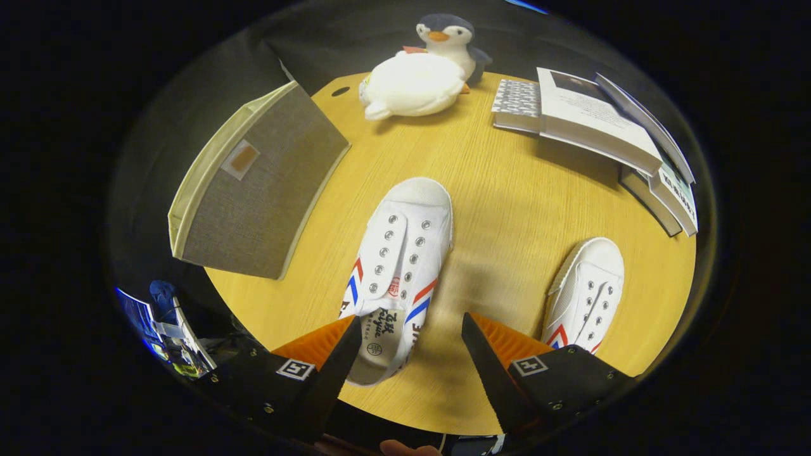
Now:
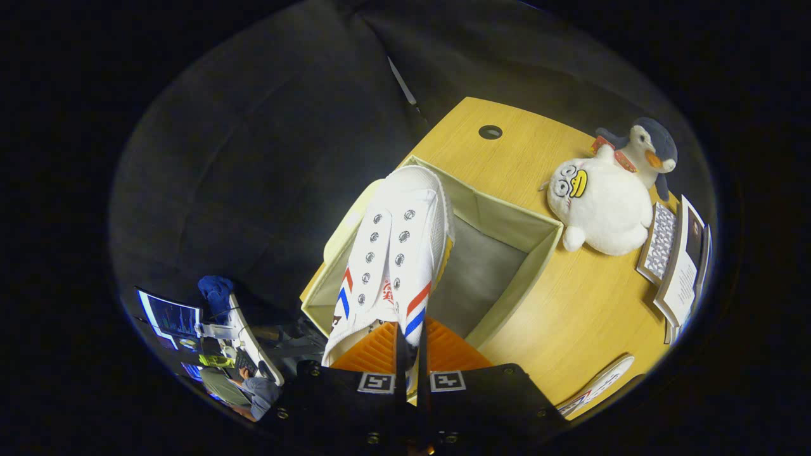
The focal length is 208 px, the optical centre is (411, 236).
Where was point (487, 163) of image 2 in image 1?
[330, 108]
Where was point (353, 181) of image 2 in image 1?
hidden
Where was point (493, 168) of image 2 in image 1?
[334, 109]
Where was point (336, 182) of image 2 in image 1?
hidden
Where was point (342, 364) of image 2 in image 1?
on the gripper
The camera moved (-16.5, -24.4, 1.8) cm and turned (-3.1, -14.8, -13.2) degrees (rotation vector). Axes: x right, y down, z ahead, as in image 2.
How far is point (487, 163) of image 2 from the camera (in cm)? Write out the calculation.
Match in image 1: (330, 108)
Lens distortion: too large to triangulate
Estimated depth ~ 39.0 cm
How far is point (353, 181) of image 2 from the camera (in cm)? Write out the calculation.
Match in image 1: hidden, so can't triangulate
Estimated depth ~ 83.0 cm
